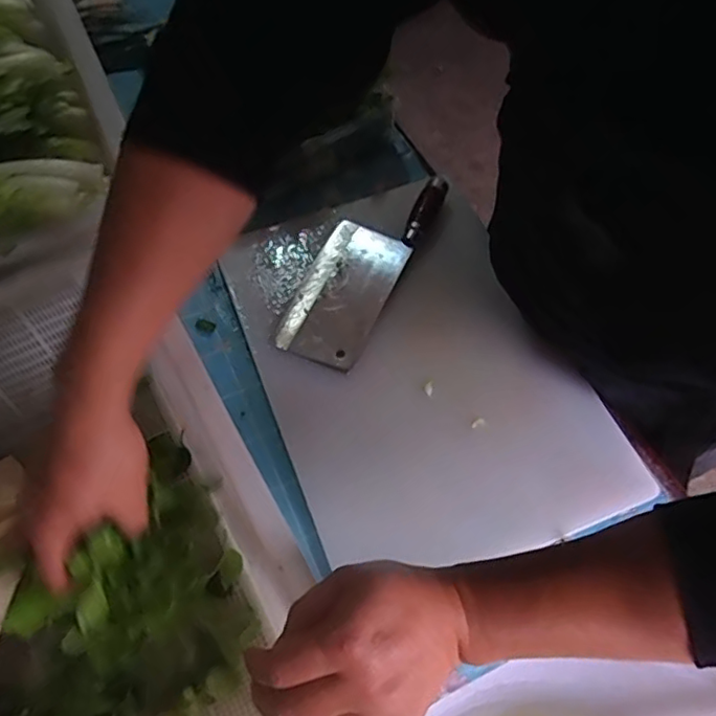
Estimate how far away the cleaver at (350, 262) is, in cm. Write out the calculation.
Endpoints: (435, 175), (329, 368)
True size ≈ 26.4 cm
Apparent size = √((435 − 329)² + (368 − 175)²) = 220 px
Focal length ≈ 610 px
Distance from the camera = focal length × true size / apparent size = 610 × 26.4 / 220 = 73.2 cm
